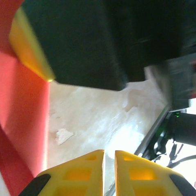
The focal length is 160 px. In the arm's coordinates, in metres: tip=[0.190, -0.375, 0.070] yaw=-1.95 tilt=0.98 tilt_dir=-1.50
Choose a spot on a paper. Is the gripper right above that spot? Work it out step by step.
Paper: at (18, 102)
Going straight down, the gripper lands at: (55, 139)
Error right in the image ≈ -0.027 m
Error up in the image ≈ 0.031 m
Image right, in the arm's axes = (cos(yaw), sin(yaw)) = (cos(-1.95), sin(-1.95)) = (-0.370, -0.929)
Image up, in the arm's axes = (-sin(yaw), cos(yaw)) = (0.929, -0.370)
Move = error right × image right + error up × image up = -0.027 × (-0.370, -0.929) + 0.031 × (0.929, -0.370) = (0.039, 0.014) m
Target = tip + move = (0.190, -0.375) + (0.039, 0.014) = (0.229, -0.361) m
Distance to move = √(0.039² + 0.014²) = 0.041 m
Lined up (within 0.02 m)? 0.041 ≥ 0.02, so no
